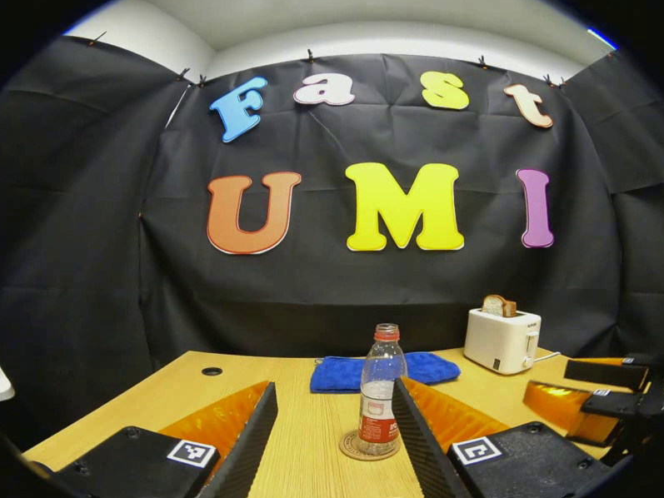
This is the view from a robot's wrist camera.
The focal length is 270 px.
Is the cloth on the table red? No, it's blue.
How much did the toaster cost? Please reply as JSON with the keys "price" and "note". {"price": null, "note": "The photo doesn't show what the toaster cost, so I can't tell."}
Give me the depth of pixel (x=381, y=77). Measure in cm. Around 74.5 cm
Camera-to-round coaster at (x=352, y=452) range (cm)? Around 24.6 cm
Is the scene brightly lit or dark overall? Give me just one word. Bright
